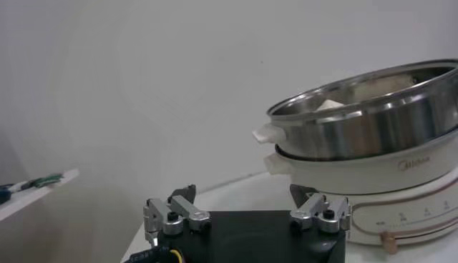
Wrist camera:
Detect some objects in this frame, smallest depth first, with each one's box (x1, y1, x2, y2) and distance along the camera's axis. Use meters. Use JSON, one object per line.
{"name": "stainless steel steamer pot", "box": [253, 59, 458, 161], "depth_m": 0.276}
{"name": "white electric cooker", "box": [253, 60, 458, 254], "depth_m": 0.287}

